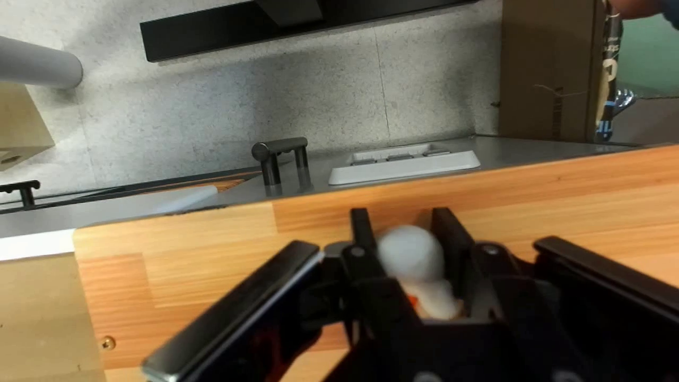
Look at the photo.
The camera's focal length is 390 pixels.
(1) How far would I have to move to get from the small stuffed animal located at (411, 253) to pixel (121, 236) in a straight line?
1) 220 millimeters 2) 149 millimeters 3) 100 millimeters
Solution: 2) 149 millimeters
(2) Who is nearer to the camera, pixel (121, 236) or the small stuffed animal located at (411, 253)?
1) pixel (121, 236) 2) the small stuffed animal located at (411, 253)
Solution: 2) the small stuffed animal located at (411, 253)
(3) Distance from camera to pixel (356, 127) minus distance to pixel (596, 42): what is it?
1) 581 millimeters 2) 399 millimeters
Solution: 2) 399 millimeters
